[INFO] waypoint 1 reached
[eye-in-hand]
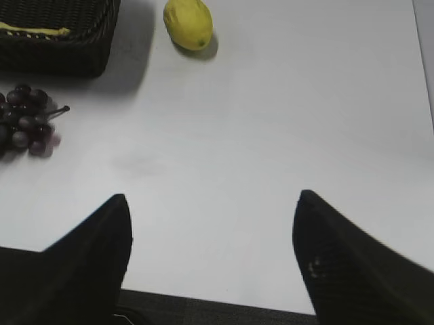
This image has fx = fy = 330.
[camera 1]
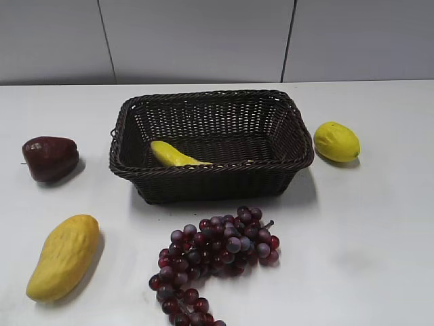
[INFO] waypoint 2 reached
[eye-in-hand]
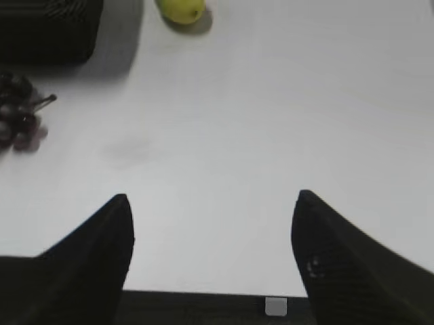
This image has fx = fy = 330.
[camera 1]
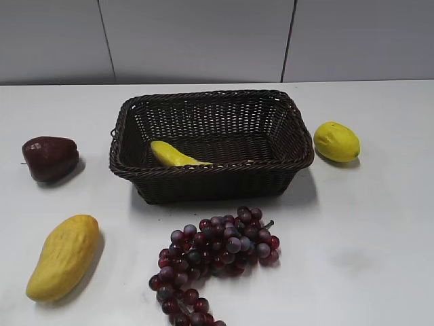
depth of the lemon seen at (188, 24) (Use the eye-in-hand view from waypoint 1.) Approx. 41.8 centimeters
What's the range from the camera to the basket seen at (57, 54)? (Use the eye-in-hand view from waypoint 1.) Approx. 36.1 centimeters
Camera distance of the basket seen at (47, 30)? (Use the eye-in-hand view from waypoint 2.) Approx. 33.3 centimeters
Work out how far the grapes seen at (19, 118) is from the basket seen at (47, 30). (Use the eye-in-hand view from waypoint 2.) Approx. 9.3 centimeters
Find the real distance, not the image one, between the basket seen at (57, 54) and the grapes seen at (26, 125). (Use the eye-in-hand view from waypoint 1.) Approx. 8.3 centimeters
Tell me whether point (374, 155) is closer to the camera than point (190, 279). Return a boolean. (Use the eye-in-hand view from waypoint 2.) False
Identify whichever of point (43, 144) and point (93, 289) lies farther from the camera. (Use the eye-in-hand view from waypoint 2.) Point (43, 144)
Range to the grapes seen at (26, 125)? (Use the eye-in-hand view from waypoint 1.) Approx. 36.2 centimeters
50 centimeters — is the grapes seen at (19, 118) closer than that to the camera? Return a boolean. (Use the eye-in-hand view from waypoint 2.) True
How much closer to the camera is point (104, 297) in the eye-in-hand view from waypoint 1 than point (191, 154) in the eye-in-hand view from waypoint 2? 25.6 centimeters
